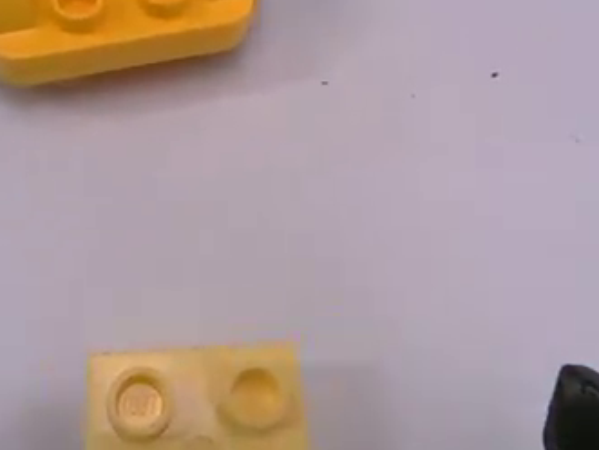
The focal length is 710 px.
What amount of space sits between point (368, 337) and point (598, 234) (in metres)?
0.06

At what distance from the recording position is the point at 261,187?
0.14m

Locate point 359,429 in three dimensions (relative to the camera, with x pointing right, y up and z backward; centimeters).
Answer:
(1.0, -3.5, -13.0)

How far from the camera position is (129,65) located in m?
0.13

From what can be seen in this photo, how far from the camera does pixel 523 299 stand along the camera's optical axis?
0.481ft

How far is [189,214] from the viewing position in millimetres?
137

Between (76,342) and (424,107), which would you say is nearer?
(76,342)

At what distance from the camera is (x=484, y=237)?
15.0 cm

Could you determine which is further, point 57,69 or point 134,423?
point 57,69

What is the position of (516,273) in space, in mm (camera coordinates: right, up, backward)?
(42, -9, -148)

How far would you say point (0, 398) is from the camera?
11.7 cm

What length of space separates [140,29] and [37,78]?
0.02 meters

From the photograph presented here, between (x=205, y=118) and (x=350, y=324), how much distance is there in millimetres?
50

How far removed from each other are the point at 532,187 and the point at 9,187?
0.11 metres

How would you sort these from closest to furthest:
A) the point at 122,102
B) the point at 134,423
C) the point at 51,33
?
1. the point at 134,423
2. the point at 51,33
3. the point at 122,102

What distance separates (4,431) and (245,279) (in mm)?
49

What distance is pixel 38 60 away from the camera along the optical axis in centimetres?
12.1

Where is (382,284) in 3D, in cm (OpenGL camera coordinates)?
(1.5, -1.1, -14.1)

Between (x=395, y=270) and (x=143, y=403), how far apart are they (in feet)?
0.20

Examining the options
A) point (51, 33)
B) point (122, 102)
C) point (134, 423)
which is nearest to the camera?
point (134, 423)

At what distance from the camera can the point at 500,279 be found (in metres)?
0.15

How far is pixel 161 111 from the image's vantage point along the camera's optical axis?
0.471 feet
